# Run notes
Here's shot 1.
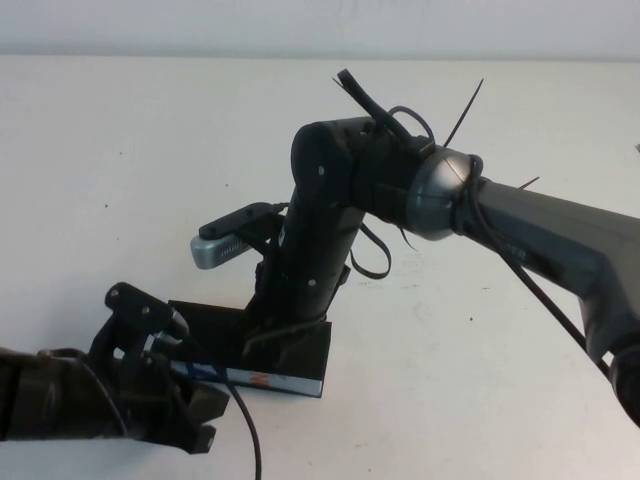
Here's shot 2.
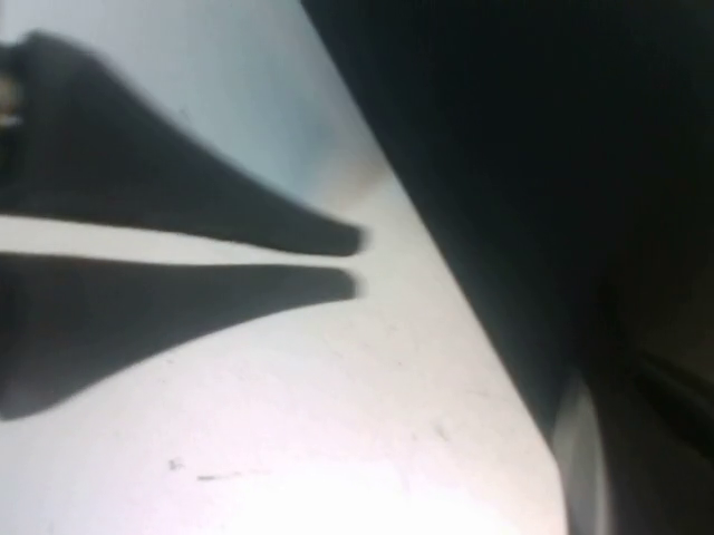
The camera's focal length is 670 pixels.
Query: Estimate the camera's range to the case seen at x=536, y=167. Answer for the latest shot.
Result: Maybe 14.8 centimeters.
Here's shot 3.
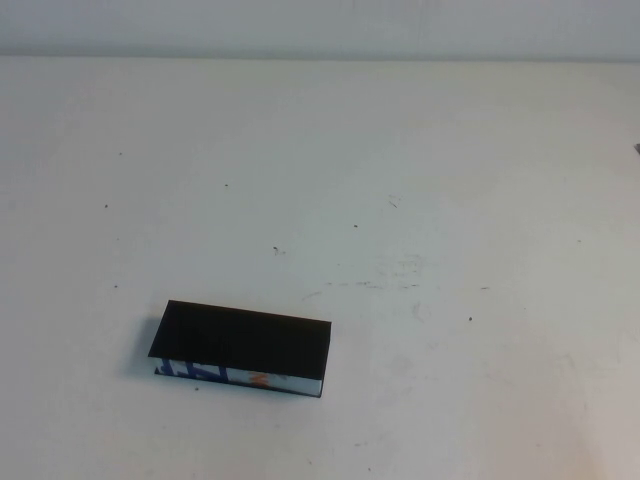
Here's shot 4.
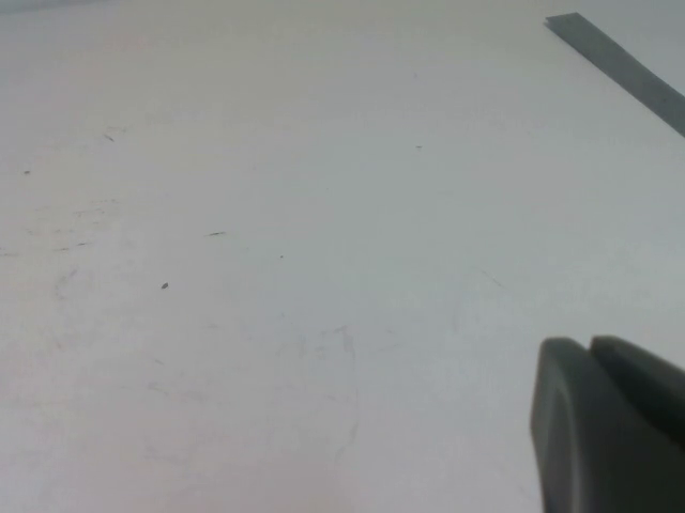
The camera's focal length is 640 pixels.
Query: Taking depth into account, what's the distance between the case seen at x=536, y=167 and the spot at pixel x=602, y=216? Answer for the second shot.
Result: Roughly 1.8 centimeters in a straight line.
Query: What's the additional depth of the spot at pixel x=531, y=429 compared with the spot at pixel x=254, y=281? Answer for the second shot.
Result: My estimate is 4.7 centimeters.
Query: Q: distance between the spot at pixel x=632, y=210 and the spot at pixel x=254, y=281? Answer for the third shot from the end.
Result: Roughly 8.2 centimeters.
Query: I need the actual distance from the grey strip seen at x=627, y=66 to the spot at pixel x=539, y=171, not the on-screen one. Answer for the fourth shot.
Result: Looks like 15.9 centimeters.
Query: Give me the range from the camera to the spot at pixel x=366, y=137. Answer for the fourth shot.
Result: Estimated at 43.9 centimeters.
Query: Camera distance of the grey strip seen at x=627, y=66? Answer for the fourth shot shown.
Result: 48.1 centimeters, roughly.
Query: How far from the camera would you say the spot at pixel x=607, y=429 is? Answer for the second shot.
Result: 9.0 centimeters from the camera.
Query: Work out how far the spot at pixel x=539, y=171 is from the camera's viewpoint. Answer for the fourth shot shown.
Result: It's 38.9 centimeters away.
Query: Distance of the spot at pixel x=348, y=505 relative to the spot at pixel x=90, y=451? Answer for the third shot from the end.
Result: About 8.6 centimeters.
